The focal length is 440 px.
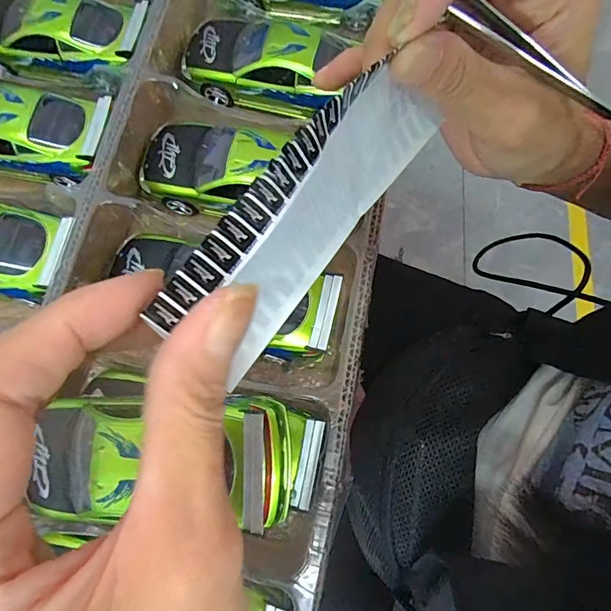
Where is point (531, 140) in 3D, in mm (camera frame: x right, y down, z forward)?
(87, -64, 171)

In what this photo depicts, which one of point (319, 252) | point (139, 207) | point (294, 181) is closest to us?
point (294, 181)

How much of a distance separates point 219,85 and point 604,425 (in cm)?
30.7

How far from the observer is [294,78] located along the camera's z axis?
0.27 meters

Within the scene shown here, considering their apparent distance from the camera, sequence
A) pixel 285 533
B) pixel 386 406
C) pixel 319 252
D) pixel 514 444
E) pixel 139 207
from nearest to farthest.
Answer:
pixel 319 252, pixel 285 533, pixel 139 207, pixel 514 444, pixel 386 406

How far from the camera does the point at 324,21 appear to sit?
31.9 centimetres

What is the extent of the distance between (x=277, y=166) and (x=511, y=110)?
9.7cm

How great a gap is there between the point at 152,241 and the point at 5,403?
175 mm

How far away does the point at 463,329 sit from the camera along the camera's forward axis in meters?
0.44

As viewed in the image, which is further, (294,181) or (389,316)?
(389,316)

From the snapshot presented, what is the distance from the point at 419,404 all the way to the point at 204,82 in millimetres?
324

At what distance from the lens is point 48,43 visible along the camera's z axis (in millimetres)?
279

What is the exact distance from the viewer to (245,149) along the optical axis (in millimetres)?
249

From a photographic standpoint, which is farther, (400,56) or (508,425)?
(508,425)

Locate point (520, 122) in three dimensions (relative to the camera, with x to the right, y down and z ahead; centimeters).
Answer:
(7.9, -6.7, 16.2)

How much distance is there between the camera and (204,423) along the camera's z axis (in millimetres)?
100

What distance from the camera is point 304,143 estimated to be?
0.418 ft

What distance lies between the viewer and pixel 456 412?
39.8cm

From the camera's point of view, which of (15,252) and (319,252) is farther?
(15,252)

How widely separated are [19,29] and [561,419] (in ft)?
1.46

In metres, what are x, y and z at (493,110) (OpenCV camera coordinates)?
(0.068, -0.071, 0.161)

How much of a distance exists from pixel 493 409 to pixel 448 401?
0.04 meters

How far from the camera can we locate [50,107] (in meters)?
0.28
